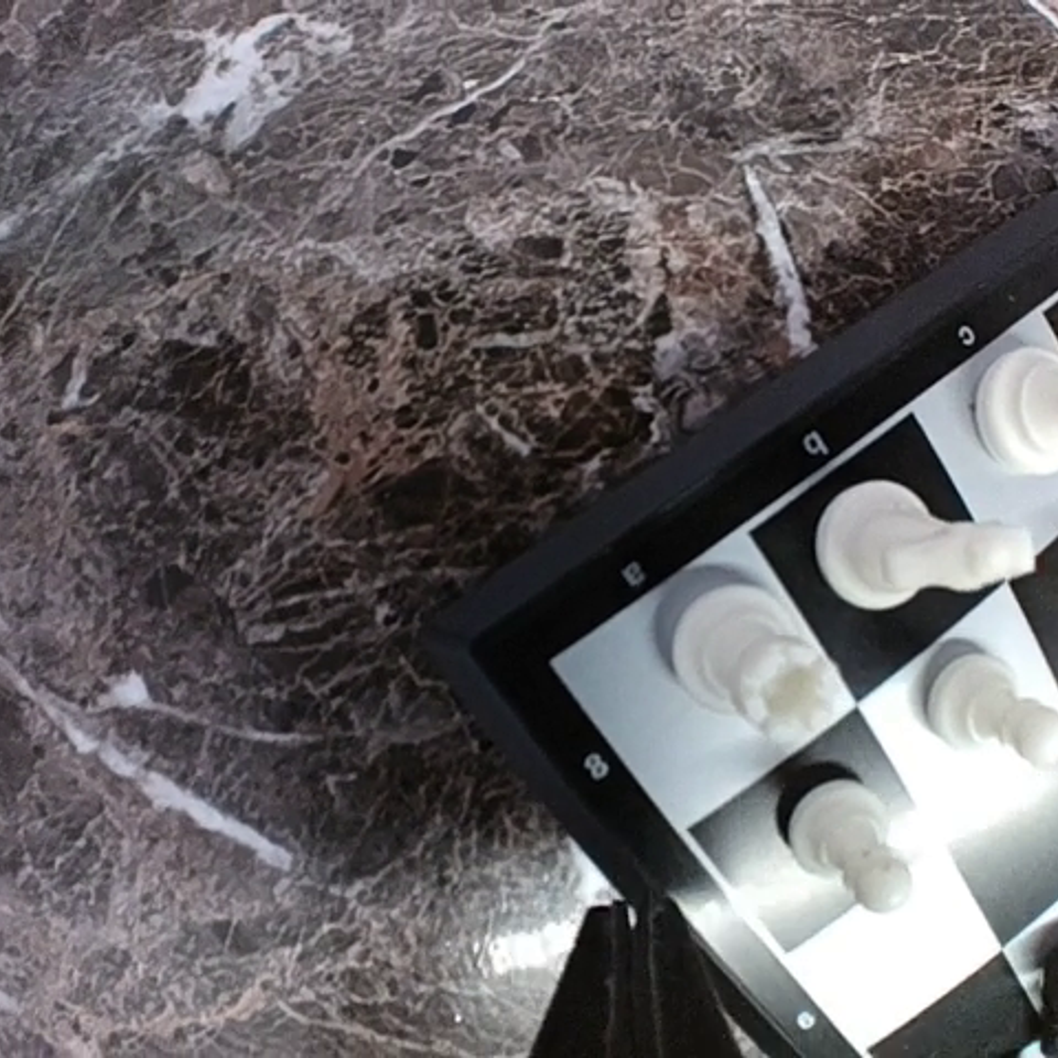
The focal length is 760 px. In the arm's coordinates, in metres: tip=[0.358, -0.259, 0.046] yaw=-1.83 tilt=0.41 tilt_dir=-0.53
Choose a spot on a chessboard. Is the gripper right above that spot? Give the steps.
Chessboard: at (675, 781)
Going straight down, the gripper lands at: (622, 889)
Offset right in the picture ≈ 0.008 m
Offset up in the picture ≈ 0.018 m
Picture right, in the arm's axes = (cos(yaw), sin(yaw)) = (cos(-1.83), sin(-1.83)) = (-0.256, -0.967)
Picture up, in the arm's axes = (-sin(yaw), cos(yaw)) = (0.967, -0.256)
Move = offset right · picture right + offset up · picture up = 0.008 · (-0.256, -0.967) + 0.018 · (0.967, -0.256) = (0.015, -0.012) m
Target = tip + move = (0.358, -0.259) + (0.015, -0.012) = (0.373, -0.271) m
Distance to move = √(0.015² + (-0.012)²) = 0.019 m
Lined up (within 0.02 m)? 0.019 < 0.02, so yes
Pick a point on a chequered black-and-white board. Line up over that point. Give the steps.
Chequered black-and-white board: at (1028, 858)
Going straight down, the gripper lands at: (622, 889)
Offset right in the picture ≈ 0.073 m
Offset up in the picture ≈ -0.006 m (measured parallel to the ground, though from here the point appears above the landing spot)
Picture right, in the arm's axes = (cos(yaw), sin(yaw)) = (cos(-1.83), sin(-1.83)) = (-0.256, -0.967)
Picture up, in the arm's axes = (-sin(yaw), cos(yaw)) = (0.967, -0.256)
Move = offset right · picture right + offset up · picture up = 0.073 · (-0.256, -0.967) + (-0.006) · (0.967, -0.256) = (-0.024, -0.069) m
Target = tip + move = (0.358, -0.259) + (-0.024, -0.069) = (0.334, -0.328) m
Distance to move = √((-0.024)² + (-0.069)²) = 0.073 m
Lined up already (within 0.02 m)? 0.073 ≥ 0.02, so no
